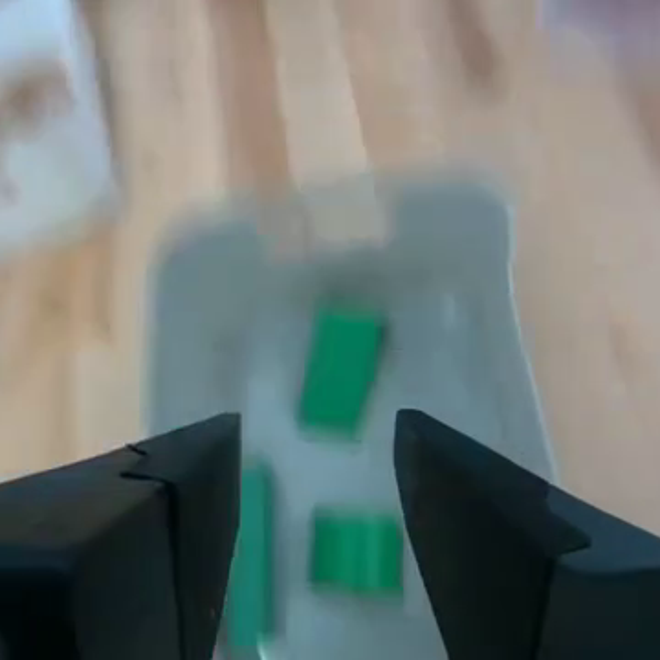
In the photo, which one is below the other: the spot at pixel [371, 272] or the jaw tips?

the jaw tips

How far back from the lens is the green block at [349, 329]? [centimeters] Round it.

27

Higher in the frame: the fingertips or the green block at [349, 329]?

the green block at [349, 329]

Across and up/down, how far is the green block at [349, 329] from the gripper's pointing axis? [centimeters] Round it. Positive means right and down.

[3, 3]

